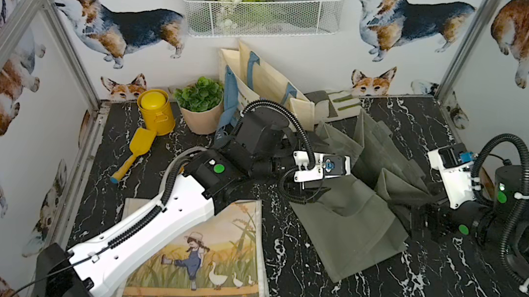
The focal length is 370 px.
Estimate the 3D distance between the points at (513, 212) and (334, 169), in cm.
23.2
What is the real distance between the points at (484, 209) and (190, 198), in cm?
41.9
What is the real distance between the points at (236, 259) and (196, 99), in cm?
45.3
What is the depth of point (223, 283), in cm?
81.8
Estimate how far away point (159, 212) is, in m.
0.47
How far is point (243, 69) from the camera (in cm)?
106.9
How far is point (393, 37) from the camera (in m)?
1.11
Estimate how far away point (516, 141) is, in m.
0.45
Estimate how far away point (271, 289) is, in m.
0.85
